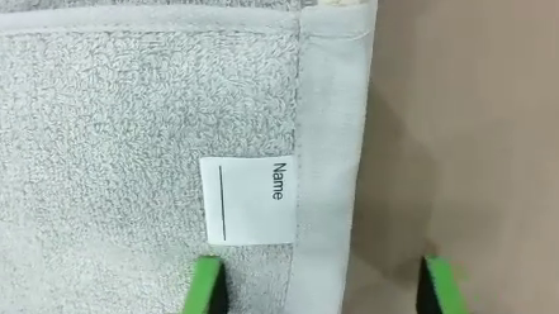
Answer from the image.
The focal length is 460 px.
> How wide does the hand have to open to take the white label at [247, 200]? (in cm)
About 2.7 centimeters.
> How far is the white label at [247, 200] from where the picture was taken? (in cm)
13.4 centimeters, roughly.
